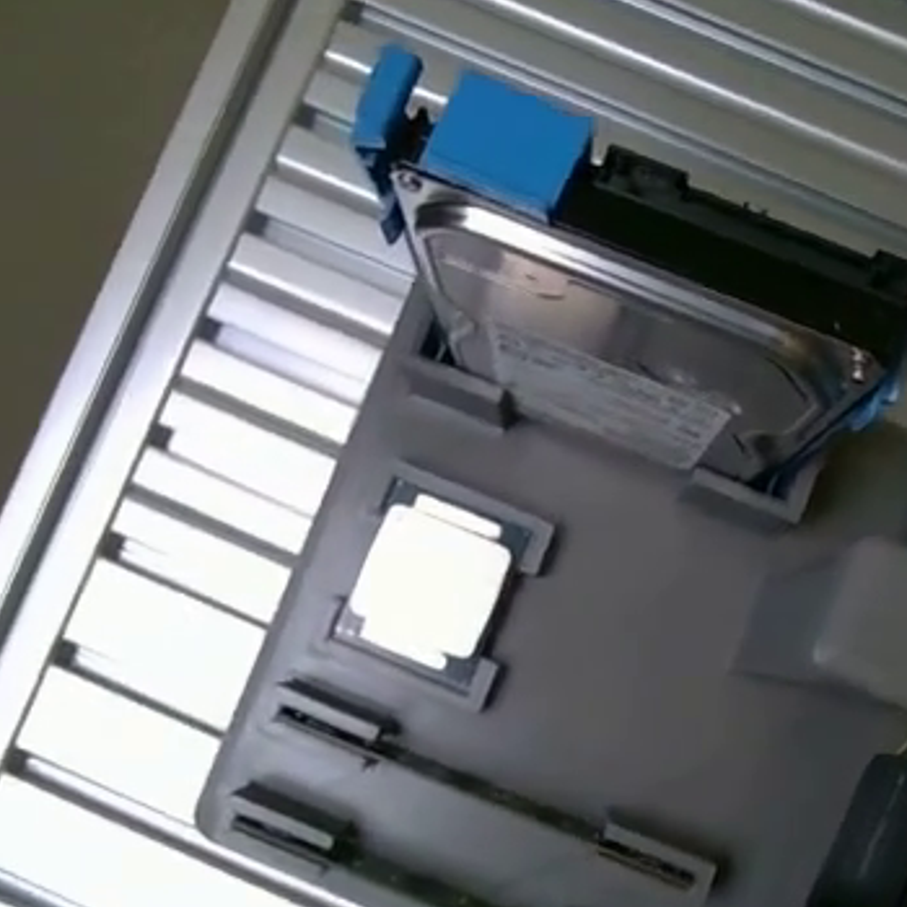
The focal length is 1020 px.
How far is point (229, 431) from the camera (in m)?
0.346
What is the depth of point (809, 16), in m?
0.350
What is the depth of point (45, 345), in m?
1.272
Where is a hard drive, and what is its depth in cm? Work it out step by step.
Location: (654, 320)
Edge pixels: (380, 188), (877, 409)
Span in pixels = sqrt((877 - 380)**2 + (409 - 188)**2) = 544 px
Physical span ~ 10.9 cm
Depth = focal length * physical span / span in pixels = 1020 * 10.9 / 544 = 20.4 cm
